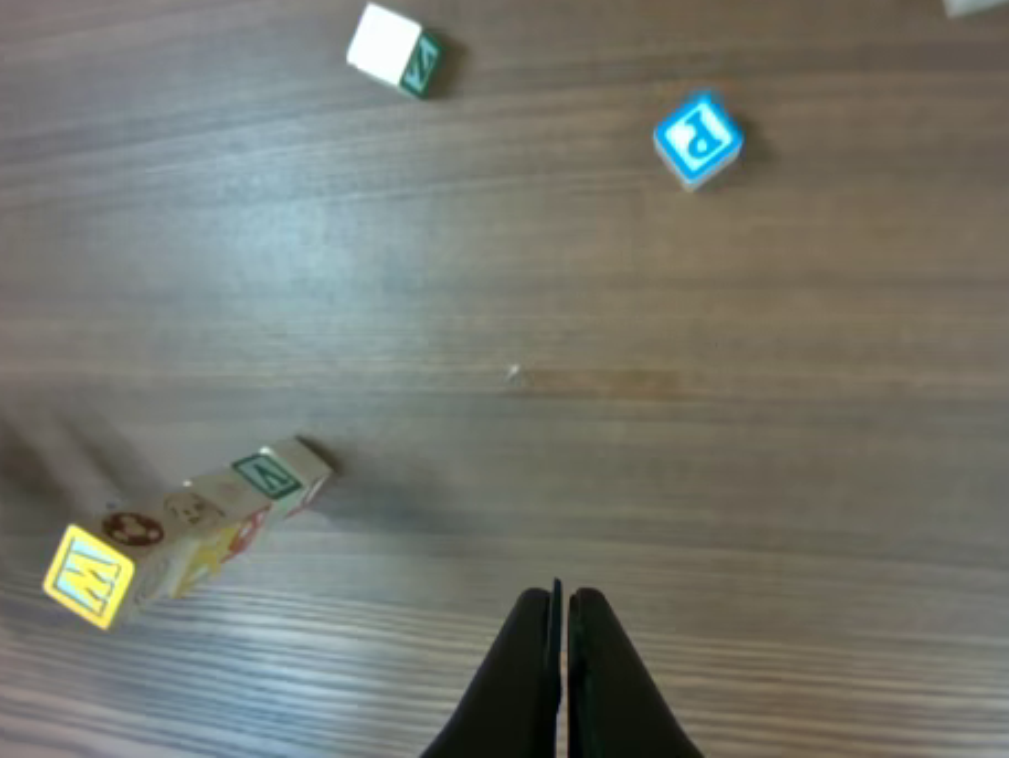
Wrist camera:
**Question:** 7.7 cm of clearance, enough for the blue cube at x=698, y=135?
**Answer:** Yes

**Question:** To grasp the white cube at x=396, y=51, what opening width is needed in cm?
**Answer:** I'd put it at 4.0 cm.

**Question:** Guess how far the blue cube at x=698, y=135 is from the lens. Give it in cm.
**Answer:** The depth is 32.2 cm.

**Question:** Distance of the blue cube at x=698, y=135 relative to the white cube at x=396, y=51 in cm?
**Answer:** The distance is about 15.0 cm.

**Question:** How far is the white cube at x=396, y=51 from where the picture was taken in cm?
**Answer:** The depth is 34.2 cm.

